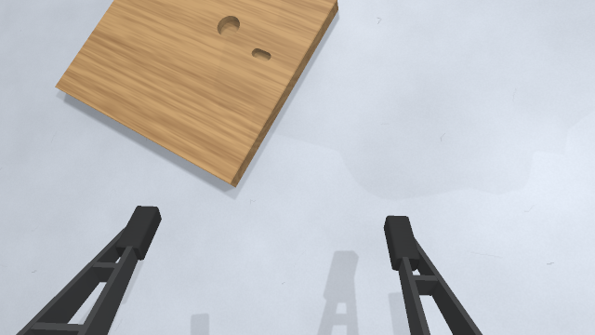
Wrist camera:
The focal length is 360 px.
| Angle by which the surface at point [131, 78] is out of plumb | 90 deg |
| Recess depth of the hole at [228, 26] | 0.005 m |
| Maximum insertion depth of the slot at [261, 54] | 0.004 m |
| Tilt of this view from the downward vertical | 18 deg |
